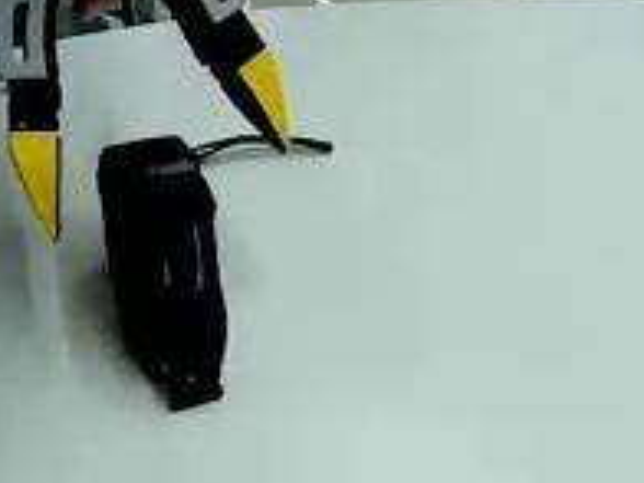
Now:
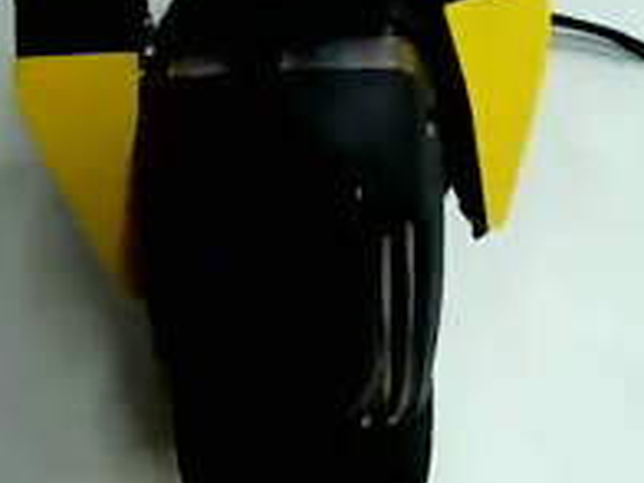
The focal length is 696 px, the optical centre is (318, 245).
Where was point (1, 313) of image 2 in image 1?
out of view
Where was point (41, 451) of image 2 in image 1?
[36, 373]
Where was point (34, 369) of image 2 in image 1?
[22, 342]
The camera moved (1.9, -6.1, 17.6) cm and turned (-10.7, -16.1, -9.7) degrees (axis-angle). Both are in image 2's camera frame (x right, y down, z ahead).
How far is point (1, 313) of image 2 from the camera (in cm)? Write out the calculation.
Match in image 1: out of view, so can't triangulate
Depth ≈ 16.7 cm
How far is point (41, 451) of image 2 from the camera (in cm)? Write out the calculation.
Match in image 1: (36, 373)
Lens distortion: too large to triangulate
Depth ≈ 14.3 cm
